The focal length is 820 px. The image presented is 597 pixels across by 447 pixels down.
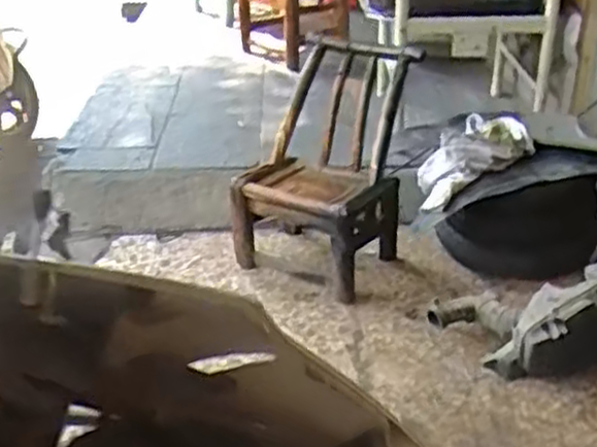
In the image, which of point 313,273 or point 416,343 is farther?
point 313,273

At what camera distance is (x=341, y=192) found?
1894 millimetres

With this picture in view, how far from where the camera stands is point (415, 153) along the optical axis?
79.42 inches

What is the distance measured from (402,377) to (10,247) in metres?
1.03

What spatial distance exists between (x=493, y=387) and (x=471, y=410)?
0.08 meters

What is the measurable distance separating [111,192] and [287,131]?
0.50 m

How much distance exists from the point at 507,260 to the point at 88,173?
111.0 centimetres

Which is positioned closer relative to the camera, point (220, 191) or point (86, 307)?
point (86, 307)

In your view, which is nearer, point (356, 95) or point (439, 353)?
point (439, 353)

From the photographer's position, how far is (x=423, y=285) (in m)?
1.88

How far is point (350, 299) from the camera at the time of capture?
1830 millimetres

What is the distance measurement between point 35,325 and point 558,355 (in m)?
1.07

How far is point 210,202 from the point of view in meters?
2.11

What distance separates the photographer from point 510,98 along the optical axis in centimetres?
261.7

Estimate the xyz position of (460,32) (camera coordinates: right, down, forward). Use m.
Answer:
(0.459, -0.542, 2.308)

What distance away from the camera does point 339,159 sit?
1.96 m

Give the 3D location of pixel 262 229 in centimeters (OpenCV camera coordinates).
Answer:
(-9.1, 1.4, 207.5)

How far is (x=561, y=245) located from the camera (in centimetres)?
190.3

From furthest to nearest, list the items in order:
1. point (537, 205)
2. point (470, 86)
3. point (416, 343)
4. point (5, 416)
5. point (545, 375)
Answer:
point (470, 86)
point (537, 205)
point (416, 343)
point (545, 375)
point (5, 416)

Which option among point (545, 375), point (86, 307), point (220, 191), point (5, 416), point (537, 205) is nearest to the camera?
point (5, 416)

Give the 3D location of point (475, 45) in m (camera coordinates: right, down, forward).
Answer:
(0.508, -0.509, 2.330)

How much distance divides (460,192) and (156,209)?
0.80m

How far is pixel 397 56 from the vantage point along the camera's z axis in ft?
6.11
